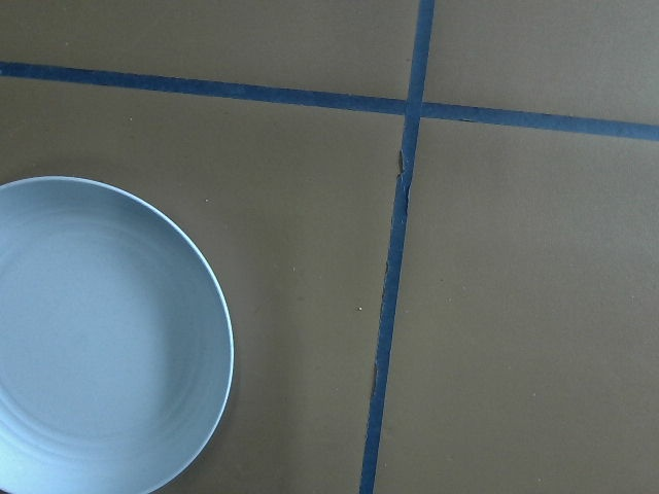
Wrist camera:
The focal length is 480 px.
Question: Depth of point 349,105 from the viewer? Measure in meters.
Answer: Somewhere near 0.322 meters.

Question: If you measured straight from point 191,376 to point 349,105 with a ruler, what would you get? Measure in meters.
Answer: 0.217 meters

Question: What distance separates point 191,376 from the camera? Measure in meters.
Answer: I'd estimate 0.333 meters.

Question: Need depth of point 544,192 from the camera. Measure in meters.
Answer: I'd say 0.323 meters.

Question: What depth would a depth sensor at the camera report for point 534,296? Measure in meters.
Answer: That's 0.329 meters.

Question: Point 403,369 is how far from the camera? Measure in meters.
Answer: Estimated at 0.337 meters.

